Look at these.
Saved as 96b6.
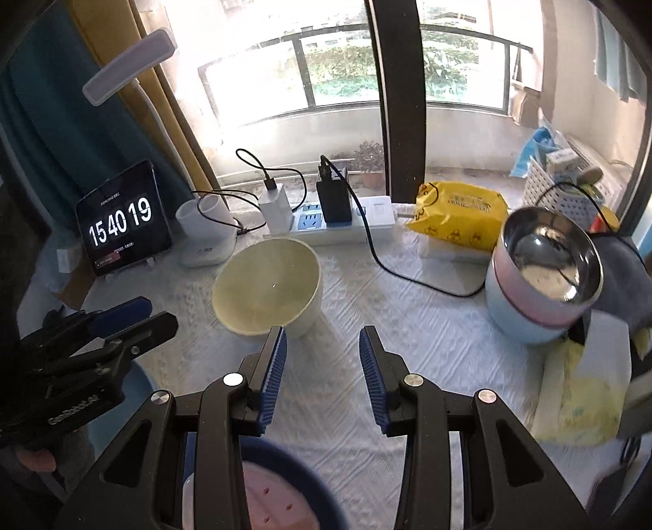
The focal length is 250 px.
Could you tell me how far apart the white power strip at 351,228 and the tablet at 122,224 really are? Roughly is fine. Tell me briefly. Estimated: 43 cm.
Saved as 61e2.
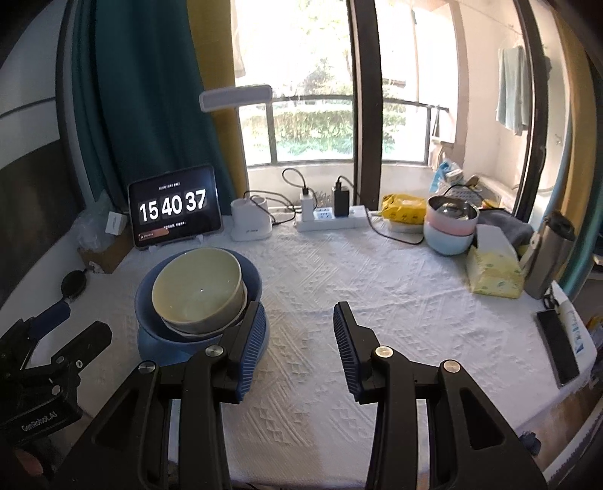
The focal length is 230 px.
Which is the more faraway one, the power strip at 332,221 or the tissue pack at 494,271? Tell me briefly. The power strip is deeper.
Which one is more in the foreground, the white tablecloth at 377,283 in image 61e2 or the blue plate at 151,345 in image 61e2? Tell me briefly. Going with the blue plate.
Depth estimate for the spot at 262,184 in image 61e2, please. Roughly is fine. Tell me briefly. That's 201 cm.
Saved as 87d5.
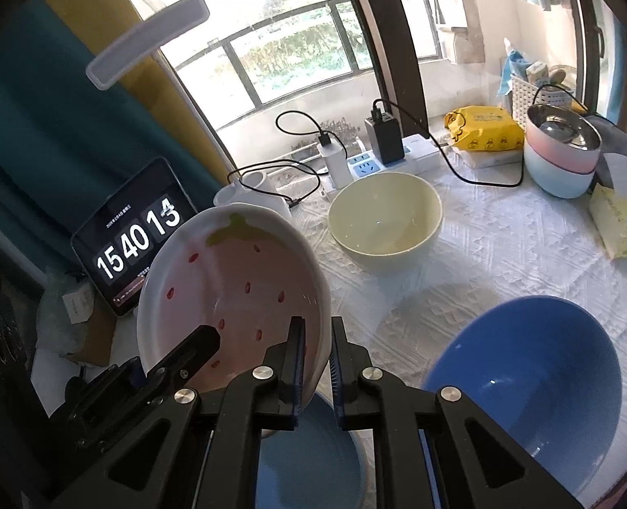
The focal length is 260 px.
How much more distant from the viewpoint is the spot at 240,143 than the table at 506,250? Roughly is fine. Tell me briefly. Roughly 147 cm farther from the camera.
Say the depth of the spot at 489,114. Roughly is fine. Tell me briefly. About 28 cm.
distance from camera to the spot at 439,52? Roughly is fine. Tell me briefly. 136 cm.
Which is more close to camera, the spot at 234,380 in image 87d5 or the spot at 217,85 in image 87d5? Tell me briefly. It's the spot at 234,380 in image 87d5.
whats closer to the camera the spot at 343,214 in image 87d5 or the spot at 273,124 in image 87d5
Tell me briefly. the spot at 343,214 in image 87d5
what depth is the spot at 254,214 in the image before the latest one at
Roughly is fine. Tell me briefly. 55 cm from the camera.
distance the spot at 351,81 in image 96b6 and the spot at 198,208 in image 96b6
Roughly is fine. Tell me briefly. Straight line: 162 cm.
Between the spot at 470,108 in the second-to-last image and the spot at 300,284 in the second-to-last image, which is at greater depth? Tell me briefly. The spot at 470,108 in the second-to-last image is further away.
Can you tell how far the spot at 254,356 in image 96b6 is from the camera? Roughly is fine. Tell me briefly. It's roughly 9 cm from the lens.
